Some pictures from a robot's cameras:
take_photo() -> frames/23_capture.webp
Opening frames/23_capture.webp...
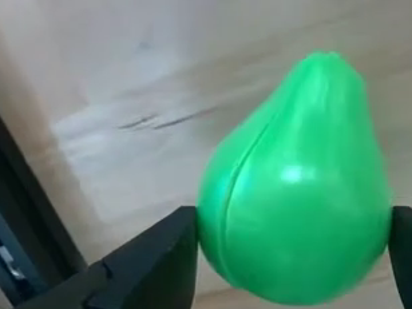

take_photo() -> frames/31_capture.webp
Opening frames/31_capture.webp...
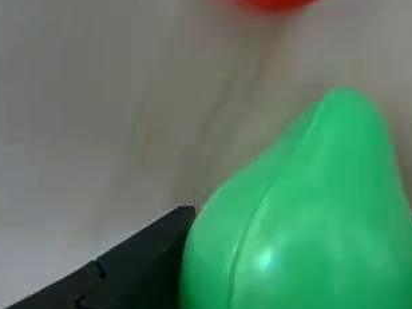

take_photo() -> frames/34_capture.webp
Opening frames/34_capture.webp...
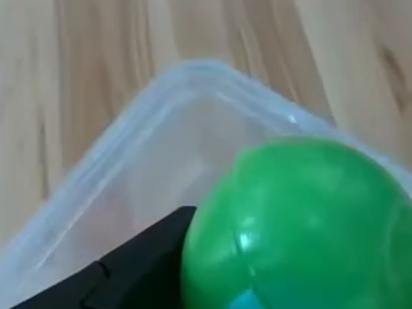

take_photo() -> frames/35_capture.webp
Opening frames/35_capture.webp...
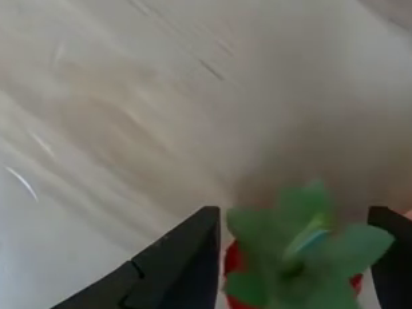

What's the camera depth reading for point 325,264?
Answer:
83 mm
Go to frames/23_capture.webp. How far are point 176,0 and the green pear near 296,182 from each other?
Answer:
67 mm
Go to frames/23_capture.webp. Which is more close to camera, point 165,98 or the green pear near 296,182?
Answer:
the green pear near 296,182
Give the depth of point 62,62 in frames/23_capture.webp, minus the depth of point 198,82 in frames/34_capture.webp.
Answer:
-56 mm
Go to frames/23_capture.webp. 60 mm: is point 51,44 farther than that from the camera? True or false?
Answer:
true
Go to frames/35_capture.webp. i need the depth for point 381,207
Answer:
99 mm
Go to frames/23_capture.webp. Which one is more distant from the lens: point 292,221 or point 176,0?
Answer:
point 176,0
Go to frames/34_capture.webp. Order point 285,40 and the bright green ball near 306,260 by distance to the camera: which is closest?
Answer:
the bright green ball near 306,260
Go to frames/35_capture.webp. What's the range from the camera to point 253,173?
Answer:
107 mm
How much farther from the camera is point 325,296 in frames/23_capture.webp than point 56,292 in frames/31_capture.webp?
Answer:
33 mm
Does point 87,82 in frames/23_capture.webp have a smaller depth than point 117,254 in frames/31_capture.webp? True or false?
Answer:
false
